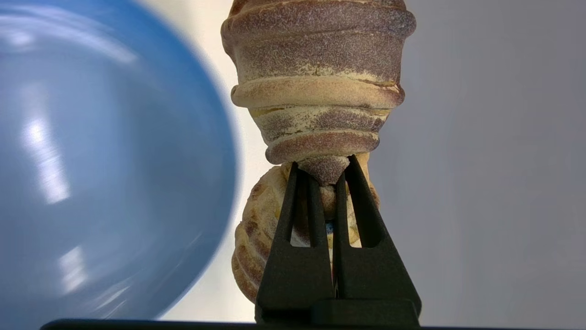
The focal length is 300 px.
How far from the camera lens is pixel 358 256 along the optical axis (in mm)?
84

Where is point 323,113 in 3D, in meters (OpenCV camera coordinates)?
(0.010, -0.018, 0.103)

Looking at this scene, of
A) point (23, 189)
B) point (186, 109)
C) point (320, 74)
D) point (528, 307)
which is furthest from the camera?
point (528, 307)

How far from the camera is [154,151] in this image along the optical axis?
20.7 cm

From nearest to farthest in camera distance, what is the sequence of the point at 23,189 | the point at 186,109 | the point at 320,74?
the point at 320,74
the point at 23,189
the point at 186,109

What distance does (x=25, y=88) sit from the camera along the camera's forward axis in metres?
0.17

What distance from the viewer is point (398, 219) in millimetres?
491

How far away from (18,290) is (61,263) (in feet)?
0.07

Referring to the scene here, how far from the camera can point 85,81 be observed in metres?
0.18

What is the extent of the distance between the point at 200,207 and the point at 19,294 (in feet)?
0.36

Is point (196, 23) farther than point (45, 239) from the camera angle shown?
Yes

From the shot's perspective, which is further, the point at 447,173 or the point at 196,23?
the point at 447,173

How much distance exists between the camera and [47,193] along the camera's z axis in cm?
16.9

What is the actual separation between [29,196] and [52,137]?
35 millimetres

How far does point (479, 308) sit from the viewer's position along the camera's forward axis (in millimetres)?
460

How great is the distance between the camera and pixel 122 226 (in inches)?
7.59

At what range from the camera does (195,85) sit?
0.22 m

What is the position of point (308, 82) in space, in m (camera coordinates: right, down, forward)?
(0.005, -0.028, 0.098)

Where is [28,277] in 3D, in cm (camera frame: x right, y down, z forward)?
(-14.7, 6.1, 16.3)

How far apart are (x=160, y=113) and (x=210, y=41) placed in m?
0.10

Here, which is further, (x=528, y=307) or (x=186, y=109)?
(x=528, y=307)

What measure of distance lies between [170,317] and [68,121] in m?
0.15

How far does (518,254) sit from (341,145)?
0.47 m
